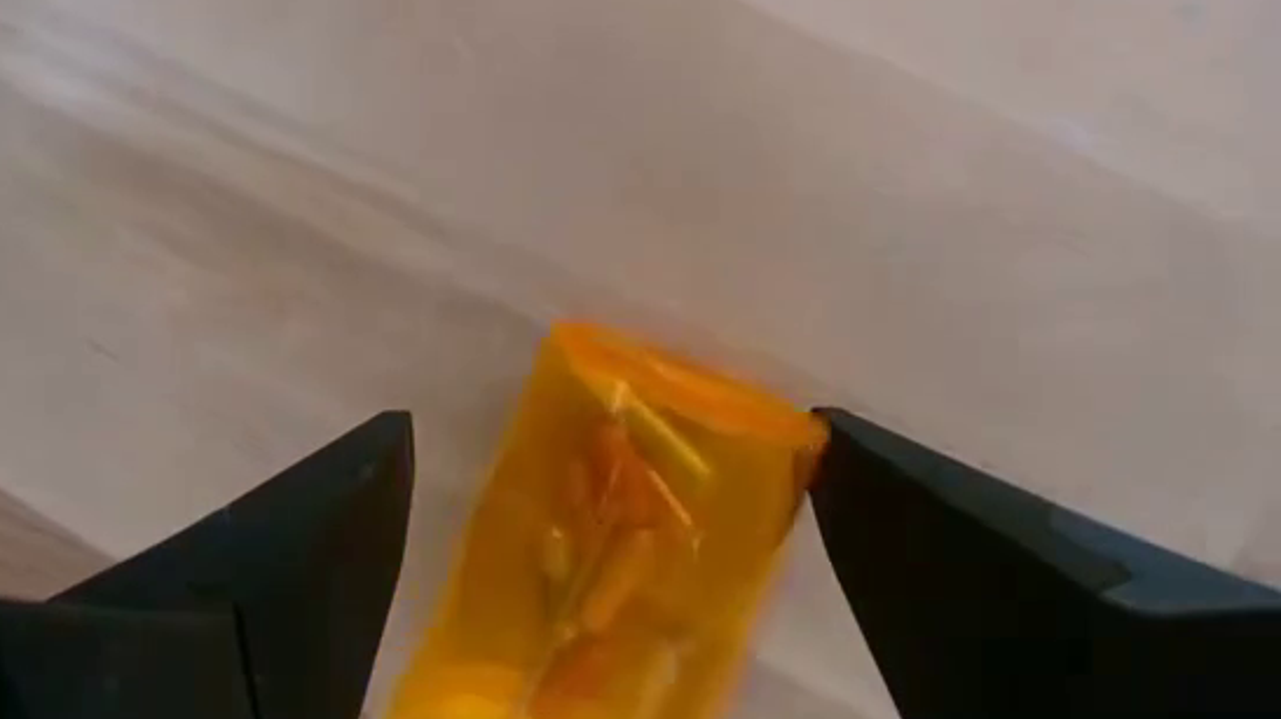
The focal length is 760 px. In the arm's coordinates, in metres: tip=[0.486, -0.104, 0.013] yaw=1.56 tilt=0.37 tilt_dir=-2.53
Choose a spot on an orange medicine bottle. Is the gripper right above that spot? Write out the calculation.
Orange medicine bottle: pixel (600, 532)
Where the gripper would land: (619, 437)
Offset right in the image ~ -0.002 m
Offset up in the image ~ -0.012 m
Image right, in the arm's axes = (cos(yaw), sin(yaw)) = (cos(1.56), sin(1.56)) = (0.011, 1.000)
Image up, in the arm's axes = (-sin(yaw), cos(yaw)) = (-1.000, 0.011)
Move = offset right * image right + offset up * image up = -0.002 * (0.011, 1.000) + (-0.012) * (-1.000, 0.011) = (0.012, -0.002) m
New position = tip + move = (0.486, -0.104) + (0.012, -0.002) = (0.498, -0.106) m
Length of the move = sqrt(0.012**2 + (-0.002)**2) = 0.012 m
Lined up (within 0.02 m)? 0.012 < 0.02, so yes
